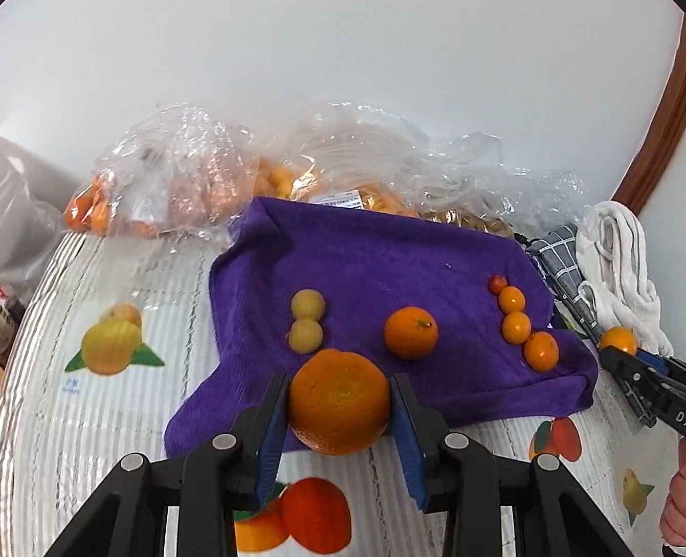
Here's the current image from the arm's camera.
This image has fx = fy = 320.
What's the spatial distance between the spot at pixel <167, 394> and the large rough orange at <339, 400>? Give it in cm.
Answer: 14.9 cm
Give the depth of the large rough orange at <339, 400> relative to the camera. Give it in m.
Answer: 0.099 m
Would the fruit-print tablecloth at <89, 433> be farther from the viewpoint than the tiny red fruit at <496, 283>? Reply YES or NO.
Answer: NO
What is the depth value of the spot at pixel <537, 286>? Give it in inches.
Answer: 12.7 in
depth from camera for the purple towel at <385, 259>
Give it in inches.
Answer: 12.8 in
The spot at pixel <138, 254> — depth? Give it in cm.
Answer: 25.5 cm
